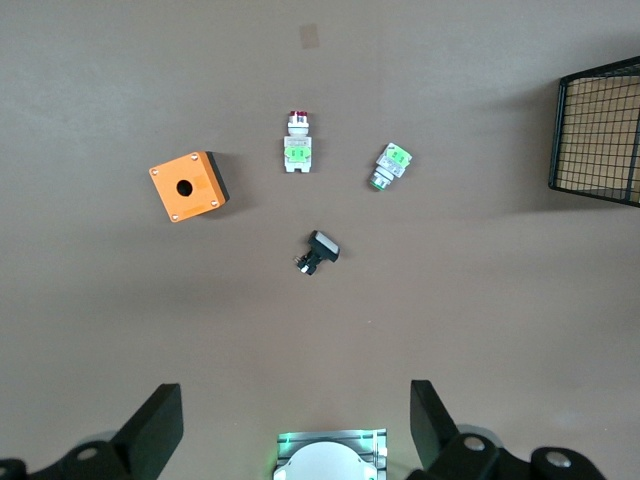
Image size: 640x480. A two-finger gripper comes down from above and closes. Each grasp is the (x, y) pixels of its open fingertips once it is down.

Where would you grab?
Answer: [[370, 156], [403, 178]]

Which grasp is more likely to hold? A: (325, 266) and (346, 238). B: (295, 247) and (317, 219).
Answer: A

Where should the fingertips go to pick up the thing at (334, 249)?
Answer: [[305, 276], [328, 229]]

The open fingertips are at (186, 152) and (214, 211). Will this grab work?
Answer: Yes

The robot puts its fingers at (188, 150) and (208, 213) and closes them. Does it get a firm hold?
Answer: Yes

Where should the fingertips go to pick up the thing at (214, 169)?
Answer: [[174, 156], [210, 213]]

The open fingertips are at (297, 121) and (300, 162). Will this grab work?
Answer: No

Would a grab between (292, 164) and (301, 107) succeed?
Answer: No

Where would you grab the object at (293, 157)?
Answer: [[279, 141], [318, 143]]

